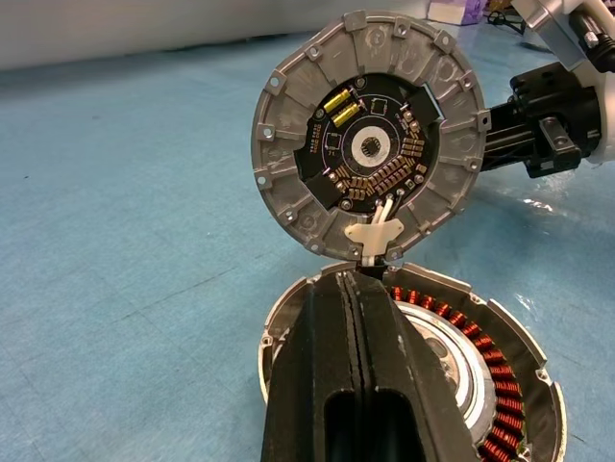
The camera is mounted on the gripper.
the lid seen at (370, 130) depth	0.143 meters.
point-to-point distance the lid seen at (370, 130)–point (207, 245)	0.112 meters.
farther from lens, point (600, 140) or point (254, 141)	Point (600, 140).
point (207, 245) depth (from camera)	0.207 meters.
